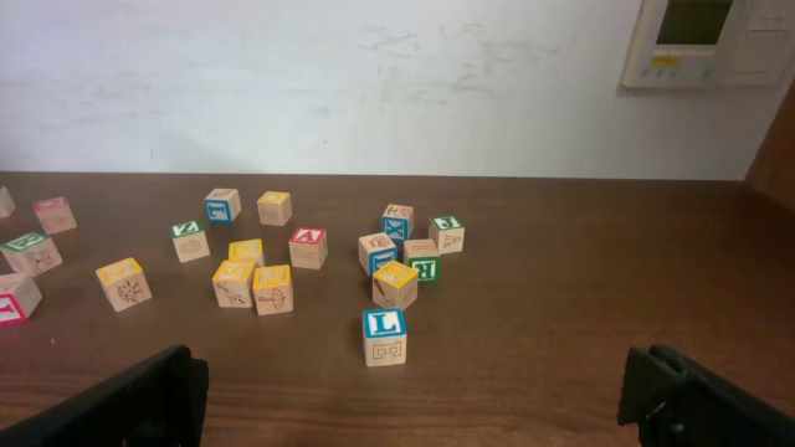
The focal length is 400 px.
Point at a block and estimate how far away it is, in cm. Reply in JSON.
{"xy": [385, 323], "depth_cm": 30.4}
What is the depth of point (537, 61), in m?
0.553
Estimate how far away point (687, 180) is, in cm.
64.1
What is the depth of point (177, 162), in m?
0.621
